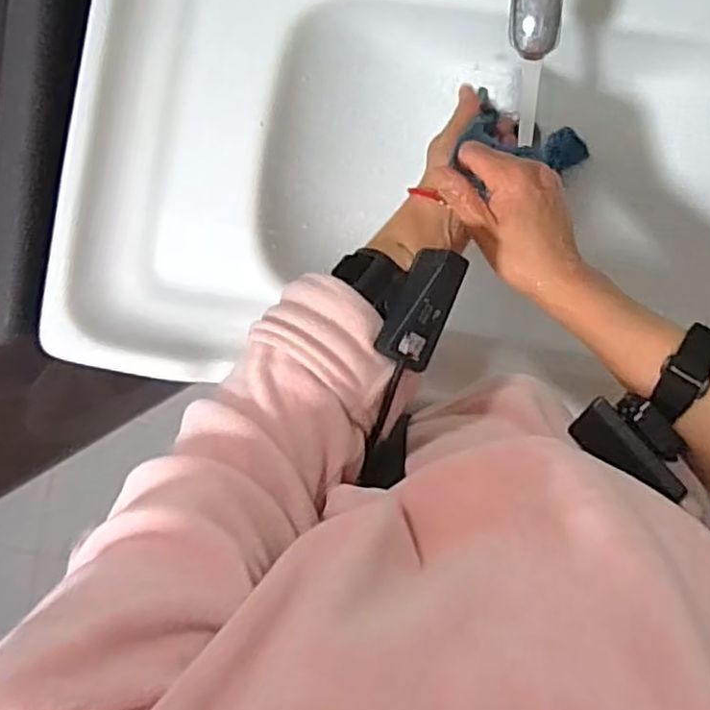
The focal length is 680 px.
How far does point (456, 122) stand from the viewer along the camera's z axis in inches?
19.25

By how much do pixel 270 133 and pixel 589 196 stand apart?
1.051ft

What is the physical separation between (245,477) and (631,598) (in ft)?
0.600

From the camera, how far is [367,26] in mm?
586

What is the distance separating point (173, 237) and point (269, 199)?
93 millimetres

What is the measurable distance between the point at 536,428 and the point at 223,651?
0.786 feet

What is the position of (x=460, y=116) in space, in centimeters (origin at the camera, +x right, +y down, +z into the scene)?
(8.2, -18.7, 49.1)

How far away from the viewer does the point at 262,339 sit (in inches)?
16.00

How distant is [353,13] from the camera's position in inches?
22.61

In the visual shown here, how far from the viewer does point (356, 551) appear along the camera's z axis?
0.325 metres

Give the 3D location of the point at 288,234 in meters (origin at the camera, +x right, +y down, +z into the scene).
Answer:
(-0.057, -0.116, 0.619)

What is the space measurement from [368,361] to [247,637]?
153 mm

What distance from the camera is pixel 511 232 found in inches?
16.75

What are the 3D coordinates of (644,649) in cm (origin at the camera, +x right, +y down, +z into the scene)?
(10.5, 9.9, 25.8)

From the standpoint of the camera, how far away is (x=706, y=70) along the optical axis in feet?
1.671

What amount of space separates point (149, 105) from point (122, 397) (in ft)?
1.229

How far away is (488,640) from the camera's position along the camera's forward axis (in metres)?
0.281

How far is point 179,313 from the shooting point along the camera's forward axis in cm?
64.3
